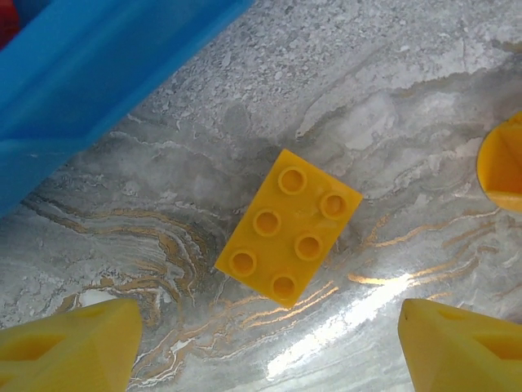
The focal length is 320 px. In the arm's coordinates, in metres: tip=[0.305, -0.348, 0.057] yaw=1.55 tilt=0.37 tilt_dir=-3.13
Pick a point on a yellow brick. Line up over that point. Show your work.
Yellow brick: at (288, 227)
Spot straight below the gripper: (270, 293)
Offset right in the picture ≈ 0.007 m
Offset up in the picture ≈ 0.023 m
Picture right, in the arm's axes = (cos(yaw), sin(yaw)) = (cos(1.55), sin(1.55)) = (0.021, 1.000)
Picture up, in the arm's axes = (-sin(yaw), cos(yaw)) = (-1.000, 0.021)
Move = offset right × picture right + offset up × picture up = 0.007 × (0.021, 1.000) + 0.023 × (-1.000, 0.021) = (-0.023, 0.007) m
Goal = tip + move = (0.305, -0.348) + (-0.023, 0.007) = (0.282, -0.341) m
Distance to move = √((-0.023)² + 0.007²) = 0.024 m
Lined up to begin with (within 0.02 m)? 0.024 ≥ 0.02, so no
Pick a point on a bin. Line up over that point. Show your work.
Bin: at (98, 65)
Spot straight below the gripper: (270, 293)
Offset right in the picture ≈ -0.041 m
Offset up in the picture ≈ 0.068 m
Picture right, in the arm's axes = (cos(yaw), sin(yaw)) = (cos(1.55), sin(1.55)) = (0.021, 1.000)
Picture up, in the arm's axes = (-sin(yaw), cos(yaw)) = (-1.000, 0.021)
Move = offset right × picture right + offset up × picture up = -0.041 × (0.021, 1.000) + 0.068 × (-1.000, 0.021) = (-0.069, -0.040) m
Goal = tip + move = (0.305, -0.348) + (-0.069, -0.040) = (0.236, -0.388) m
Distance to move = √((-0.069)² + (-0.040)²) = 0.080 m
Lined up to begin with (within 0.02 m)? 0.080 ≥ 0.02, so no
